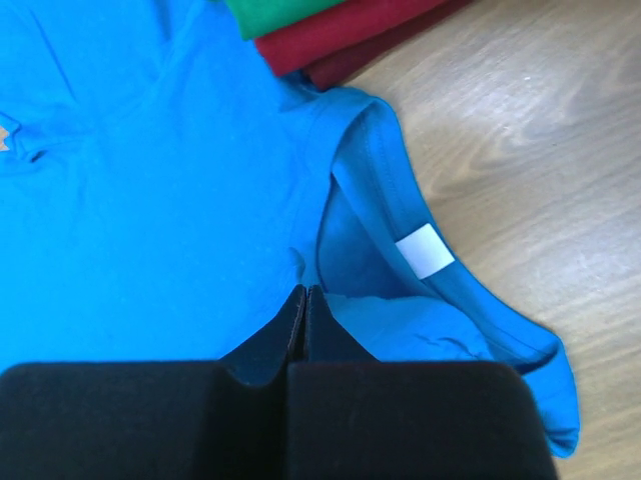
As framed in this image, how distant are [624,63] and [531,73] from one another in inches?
1.51

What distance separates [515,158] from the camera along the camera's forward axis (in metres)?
0.20

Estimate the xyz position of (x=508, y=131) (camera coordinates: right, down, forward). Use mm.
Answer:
(94, -57, 199)

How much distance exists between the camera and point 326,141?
0.20 m

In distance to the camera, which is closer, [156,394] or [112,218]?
[156,394]

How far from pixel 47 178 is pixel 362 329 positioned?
0.27 metres

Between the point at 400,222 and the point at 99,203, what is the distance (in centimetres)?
22.4

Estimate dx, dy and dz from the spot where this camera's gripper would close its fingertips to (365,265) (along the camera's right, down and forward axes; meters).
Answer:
(0.031, -0.006, 0.089)

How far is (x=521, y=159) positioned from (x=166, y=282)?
24.5 cm

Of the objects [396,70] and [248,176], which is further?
[248,176]

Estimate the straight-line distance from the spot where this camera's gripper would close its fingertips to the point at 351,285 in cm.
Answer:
9.7

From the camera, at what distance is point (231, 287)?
0.890ft

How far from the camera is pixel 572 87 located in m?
0.19

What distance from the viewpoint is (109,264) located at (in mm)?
303

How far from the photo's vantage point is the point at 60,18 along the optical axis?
26.5cm

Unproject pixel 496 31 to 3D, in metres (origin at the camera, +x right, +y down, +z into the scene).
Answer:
(0.085, -0.104, 0.192)

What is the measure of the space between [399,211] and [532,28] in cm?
10.9

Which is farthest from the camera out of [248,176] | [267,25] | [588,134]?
[248,176]

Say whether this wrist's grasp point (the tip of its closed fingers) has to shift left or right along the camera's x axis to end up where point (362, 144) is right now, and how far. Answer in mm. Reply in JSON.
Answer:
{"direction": "right", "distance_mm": 27}

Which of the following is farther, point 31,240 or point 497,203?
point 31,240

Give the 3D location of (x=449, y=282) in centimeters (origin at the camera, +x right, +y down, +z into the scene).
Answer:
(7.1, 2.3, 22.1)

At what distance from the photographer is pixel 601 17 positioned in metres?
0.18

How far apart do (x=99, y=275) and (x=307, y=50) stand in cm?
24.4

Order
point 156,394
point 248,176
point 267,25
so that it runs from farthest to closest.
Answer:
point 248,176 > point 267,25 > point 156,394

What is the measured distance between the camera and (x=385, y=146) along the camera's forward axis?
217 mm

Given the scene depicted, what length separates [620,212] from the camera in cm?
19.1

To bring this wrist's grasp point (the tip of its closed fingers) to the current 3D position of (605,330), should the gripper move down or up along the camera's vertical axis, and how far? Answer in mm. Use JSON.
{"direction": "down", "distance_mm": 27}
